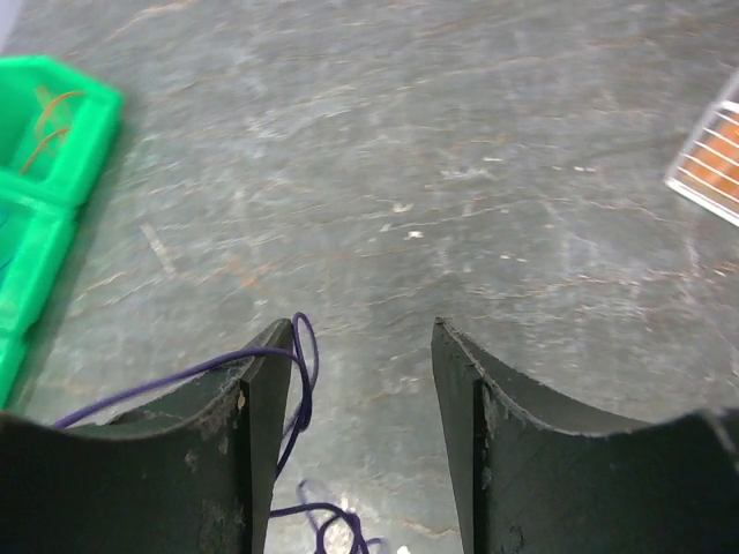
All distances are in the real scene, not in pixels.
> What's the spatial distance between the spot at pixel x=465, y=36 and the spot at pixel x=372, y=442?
31.6 cm.
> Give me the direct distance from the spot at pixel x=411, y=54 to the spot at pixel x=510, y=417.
36.0 cm.
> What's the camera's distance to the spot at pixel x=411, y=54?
36.9 cm.
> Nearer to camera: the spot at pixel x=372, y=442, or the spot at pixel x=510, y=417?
The spot at pixel x=510, y=417.
